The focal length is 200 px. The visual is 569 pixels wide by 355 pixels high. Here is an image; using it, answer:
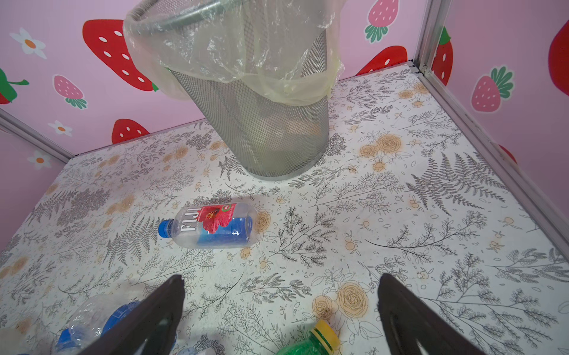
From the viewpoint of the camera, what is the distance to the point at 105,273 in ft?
1.308

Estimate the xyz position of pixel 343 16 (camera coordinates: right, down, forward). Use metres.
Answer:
(0.143, -0.339, 0.457)

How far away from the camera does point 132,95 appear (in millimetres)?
585

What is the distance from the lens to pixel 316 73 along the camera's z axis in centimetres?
24.1

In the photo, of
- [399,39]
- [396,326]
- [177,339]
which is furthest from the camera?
[399,39]

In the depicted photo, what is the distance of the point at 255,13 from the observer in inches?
6.84

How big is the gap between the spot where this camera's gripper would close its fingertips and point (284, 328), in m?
0.226

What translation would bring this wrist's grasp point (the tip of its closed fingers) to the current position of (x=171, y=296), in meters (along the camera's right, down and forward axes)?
(-0.048, -0.002, -0.010)

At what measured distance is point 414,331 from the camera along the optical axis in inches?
2.82

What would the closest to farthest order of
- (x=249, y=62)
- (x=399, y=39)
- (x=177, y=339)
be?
1. (x=249, y=62)
2. (x=177, y=339)
3. (x=399, y=39)

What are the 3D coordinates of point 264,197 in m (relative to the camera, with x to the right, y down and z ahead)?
(-0.033, 0.043, 0.395)

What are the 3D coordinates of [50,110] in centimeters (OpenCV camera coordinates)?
(-70.6, -18.2, 60.9)

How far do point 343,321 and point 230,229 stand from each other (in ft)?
0.629

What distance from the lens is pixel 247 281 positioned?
316 mm

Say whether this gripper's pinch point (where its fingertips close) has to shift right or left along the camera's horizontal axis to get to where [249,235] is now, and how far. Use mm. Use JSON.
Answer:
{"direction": "left", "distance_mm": 52}

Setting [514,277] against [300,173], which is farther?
[300,173]

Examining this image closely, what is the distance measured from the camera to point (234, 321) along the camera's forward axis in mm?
289

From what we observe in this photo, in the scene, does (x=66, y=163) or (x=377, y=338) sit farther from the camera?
(x=66, y=163)

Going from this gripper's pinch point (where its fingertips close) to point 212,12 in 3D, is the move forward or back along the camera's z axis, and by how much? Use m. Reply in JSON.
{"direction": "forward", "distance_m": 0.072}

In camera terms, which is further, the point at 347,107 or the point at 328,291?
the point at 347,107

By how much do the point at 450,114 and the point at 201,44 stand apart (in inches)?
18.24

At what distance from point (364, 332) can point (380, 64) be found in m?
0.572

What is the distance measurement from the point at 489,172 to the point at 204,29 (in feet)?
1.400

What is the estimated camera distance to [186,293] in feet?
1.087

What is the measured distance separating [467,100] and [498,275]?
13.43 inches

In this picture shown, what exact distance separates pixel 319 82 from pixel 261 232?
243 mm

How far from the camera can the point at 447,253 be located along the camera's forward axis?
0.266 metres
